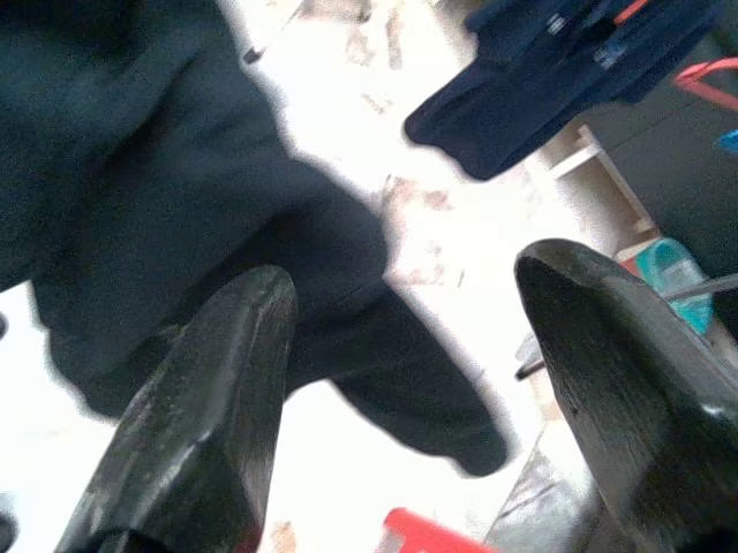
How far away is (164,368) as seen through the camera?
6.6cm

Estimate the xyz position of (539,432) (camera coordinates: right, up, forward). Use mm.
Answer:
(392, -371, 1062)

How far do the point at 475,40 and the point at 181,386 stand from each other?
0.94m

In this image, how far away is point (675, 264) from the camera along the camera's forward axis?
3.584 ft

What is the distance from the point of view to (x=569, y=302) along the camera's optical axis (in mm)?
77

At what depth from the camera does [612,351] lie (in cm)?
6.6

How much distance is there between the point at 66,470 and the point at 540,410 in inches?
36.84

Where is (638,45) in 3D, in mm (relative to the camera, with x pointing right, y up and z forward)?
(480, 403, 819)

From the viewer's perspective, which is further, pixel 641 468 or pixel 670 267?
pixel 670 267

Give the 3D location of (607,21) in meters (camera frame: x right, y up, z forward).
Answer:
(0.410, 0.430, 0.791)

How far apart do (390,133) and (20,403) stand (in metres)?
0.87

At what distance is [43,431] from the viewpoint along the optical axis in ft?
2.18

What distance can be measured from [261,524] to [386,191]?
1001 mm

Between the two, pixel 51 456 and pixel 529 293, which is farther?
pixel 51 456

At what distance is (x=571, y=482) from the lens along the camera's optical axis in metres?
1.07

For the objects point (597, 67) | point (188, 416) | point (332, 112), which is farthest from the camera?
point (332, 112)

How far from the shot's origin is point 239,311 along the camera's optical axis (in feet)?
0.24

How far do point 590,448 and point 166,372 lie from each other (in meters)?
0.07

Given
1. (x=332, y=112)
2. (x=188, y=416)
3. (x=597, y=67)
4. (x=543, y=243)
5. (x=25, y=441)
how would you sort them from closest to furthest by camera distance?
(x=188, y=416), (x=543, y=243), (x=25, y=441), (x=597, y=67), (x=332, y=112)

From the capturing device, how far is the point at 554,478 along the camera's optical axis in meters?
1.05

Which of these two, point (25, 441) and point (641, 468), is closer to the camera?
point (641, 468)

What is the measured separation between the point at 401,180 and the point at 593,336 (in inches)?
40.45

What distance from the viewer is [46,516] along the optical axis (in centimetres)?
64.2
